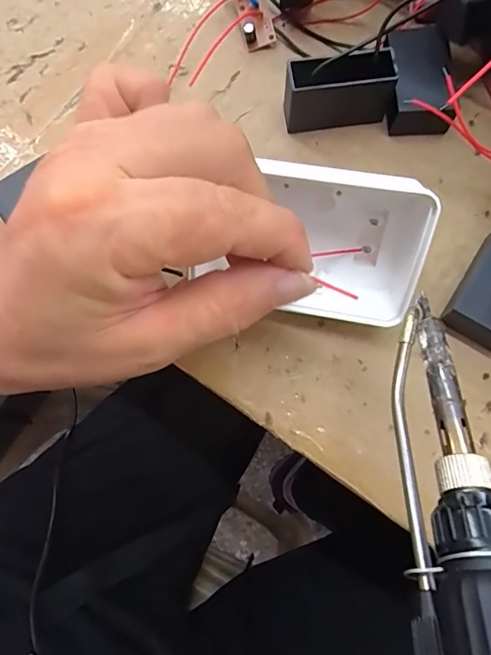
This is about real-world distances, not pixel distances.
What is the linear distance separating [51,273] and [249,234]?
5.1cm

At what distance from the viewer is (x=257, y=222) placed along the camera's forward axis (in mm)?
120

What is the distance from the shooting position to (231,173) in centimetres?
12.5

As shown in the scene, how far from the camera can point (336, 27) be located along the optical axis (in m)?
0.24

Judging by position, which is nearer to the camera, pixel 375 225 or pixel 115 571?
pixel 375 225

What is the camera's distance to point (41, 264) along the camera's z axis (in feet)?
0.36

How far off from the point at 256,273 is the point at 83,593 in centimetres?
28.5

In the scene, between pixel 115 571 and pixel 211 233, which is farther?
pixel 115 571

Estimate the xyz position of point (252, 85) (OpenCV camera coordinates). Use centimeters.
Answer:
(0.4, -12.7, 23.2)

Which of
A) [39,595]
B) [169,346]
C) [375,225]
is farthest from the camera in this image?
[39,595]

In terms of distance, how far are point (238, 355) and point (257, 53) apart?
0.531 feet

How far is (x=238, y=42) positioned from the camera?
234 millimetres

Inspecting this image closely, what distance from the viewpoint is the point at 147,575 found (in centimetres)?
34.6

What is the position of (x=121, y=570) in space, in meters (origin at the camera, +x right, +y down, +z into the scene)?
(-0.092, 0.179, 0.326)

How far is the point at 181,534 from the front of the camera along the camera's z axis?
364mm

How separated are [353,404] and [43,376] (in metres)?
0.12

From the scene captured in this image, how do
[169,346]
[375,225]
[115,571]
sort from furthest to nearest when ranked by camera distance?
1. [115,571]
2. [375,225]
3. [169,346]

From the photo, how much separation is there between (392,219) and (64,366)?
137mm

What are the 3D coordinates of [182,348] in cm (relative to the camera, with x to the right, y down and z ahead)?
(-1.9, 0.7, 13.5)

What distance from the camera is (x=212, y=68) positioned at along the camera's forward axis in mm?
227

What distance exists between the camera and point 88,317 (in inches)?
4.66

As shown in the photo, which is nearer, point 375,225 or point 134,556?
point 375,225

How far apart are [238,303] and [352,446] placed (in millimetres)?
90
